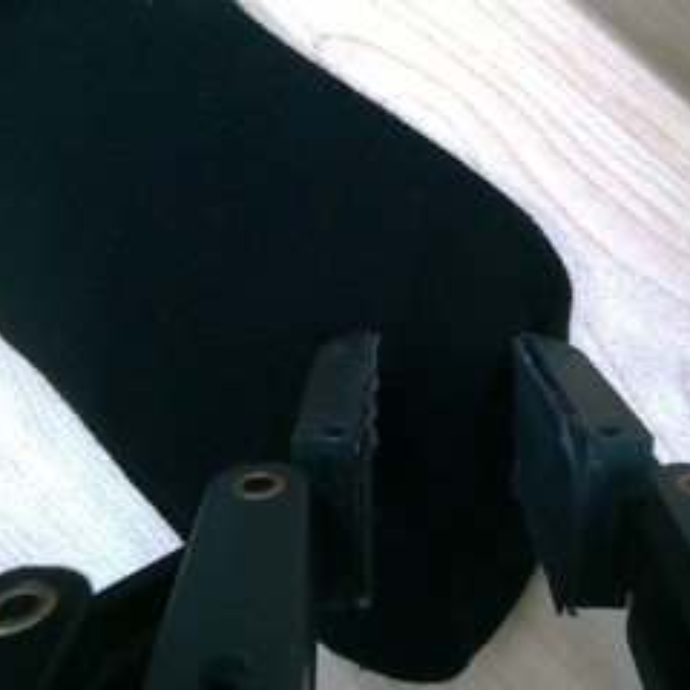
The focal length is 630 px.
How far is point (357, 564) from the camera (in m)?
0.071
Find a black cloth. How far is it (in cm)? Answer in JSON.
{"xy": [179, 211], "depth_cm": 10.7}
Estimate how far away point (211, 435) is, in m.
0.102
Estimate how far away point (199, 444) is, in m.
0.102
